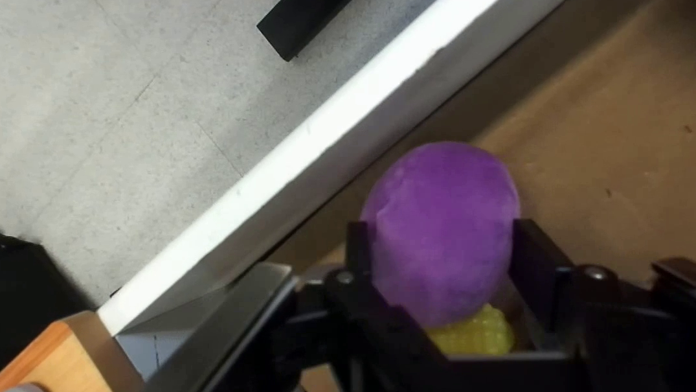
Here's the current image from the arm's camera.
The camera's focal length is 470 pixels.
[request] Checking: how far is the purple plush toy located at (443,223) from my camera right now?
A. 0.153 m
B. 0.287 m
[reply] A.
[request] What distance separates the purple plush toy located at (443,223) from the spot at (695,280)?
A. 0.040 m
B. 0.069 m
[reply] B.
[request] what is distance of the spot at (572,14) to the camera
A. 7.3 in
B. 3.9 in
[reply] A.
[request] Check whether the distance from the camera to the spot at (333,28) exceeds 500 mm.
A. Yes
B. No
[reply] A.
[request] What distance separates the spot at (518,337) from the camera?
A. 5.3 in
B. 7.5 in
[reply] B.
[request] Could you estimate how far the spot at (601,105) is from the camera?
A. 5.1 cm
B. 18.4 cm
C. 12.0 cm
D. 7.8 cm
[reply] B.
